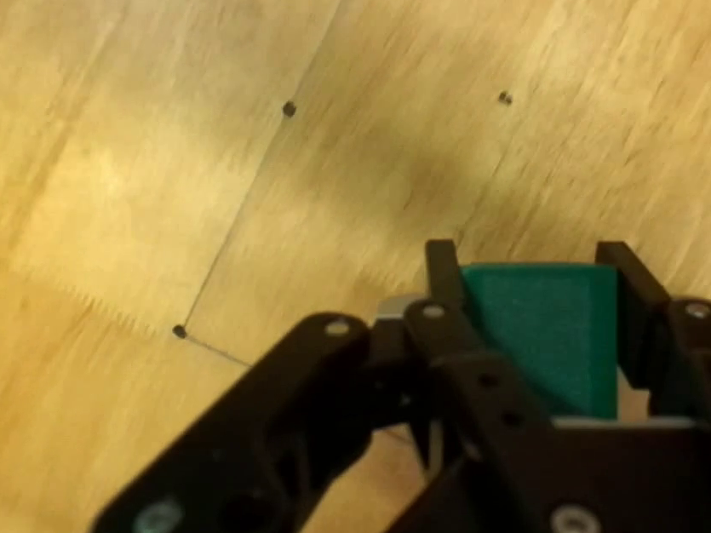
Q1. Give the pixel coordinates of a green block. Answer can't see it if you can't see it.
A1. (549, 329)

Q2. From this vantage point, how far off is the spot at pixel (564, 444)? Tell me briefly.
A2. Around 77 mm.

